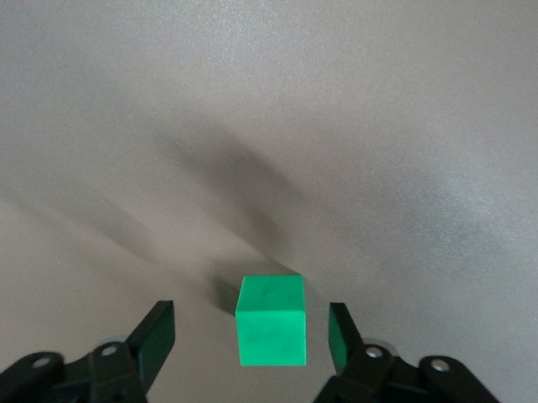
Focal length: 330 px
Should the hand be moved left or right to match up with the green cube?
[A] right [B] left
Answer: [A] right
